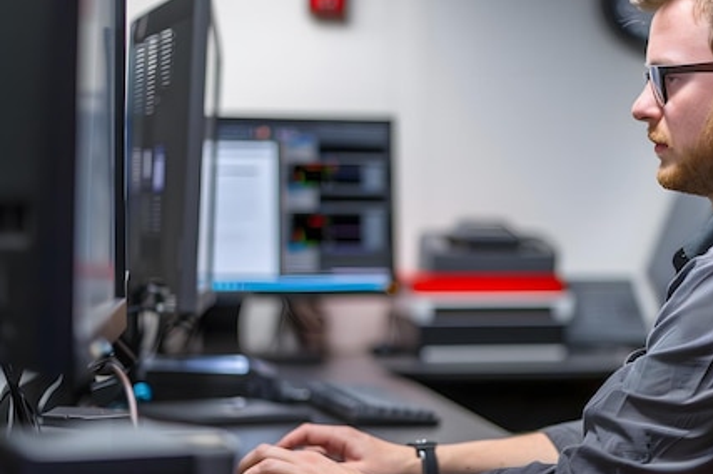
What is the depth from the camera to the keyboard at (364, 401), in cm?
215.4
